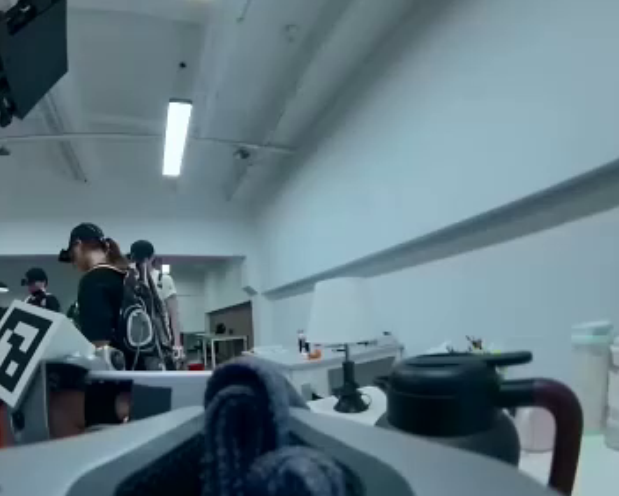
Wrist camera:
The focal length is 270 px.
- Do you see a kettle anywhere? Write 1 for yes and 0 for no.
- 1
